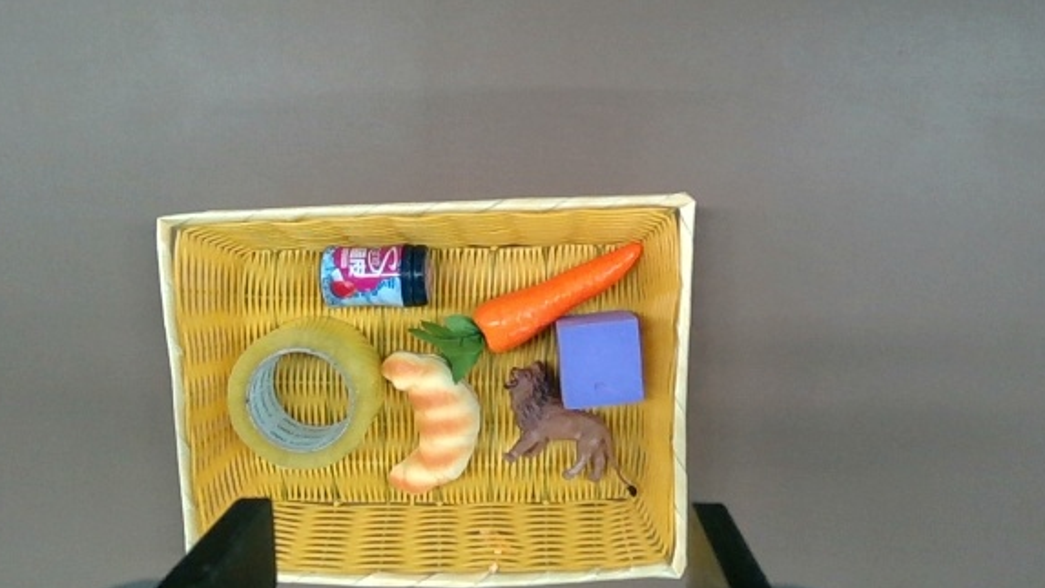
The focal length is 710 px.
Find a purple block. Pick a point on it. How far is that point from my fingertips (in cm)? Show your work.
Where the fingertips would meet: pixel (488, 519), depth ≈ 16.4 cm
Purple block: pixel (600, 373), depth ≈ 51.9 cm
Ahead = object depth - fingertip depth = 51.9 - 16.4 = 35.5 cm
Right of the fingertips ≈ 5.9 cm
Down from the fingertips ≈ 2.2 cm
Straight-line distance = √(ahead² + right² + down²) = √(35.5² + 5.9² + 2.2²) = 36.1 cm
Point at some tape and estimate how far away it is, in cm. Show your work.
Pixel: (272, 433)
Edges: (252, 447), (363, 336)
Size in the image = √((363 - 252)² + (447 - 336)²) = 157 px
Real size ≈ 11.8 cm
Distance = focal length × real size / size in the image = 710 × 11.8 / 157 = 53.4 cm
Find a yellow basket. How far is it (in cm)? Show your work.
Pixel: (241, 269)
Edges: (175, 403), (685, 386)
Size in the image = √((685 - 175)² + (403 - 386)²) = 510 px
Real size ≈ 38.3 cm
Distance = focal length × real size / size in the image = 710 × 38.3 / 510 = 53.3 cm
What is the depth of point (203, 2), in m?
0.551
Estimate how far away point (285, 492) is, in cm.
59.8
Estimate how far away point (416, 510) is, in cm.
59.0
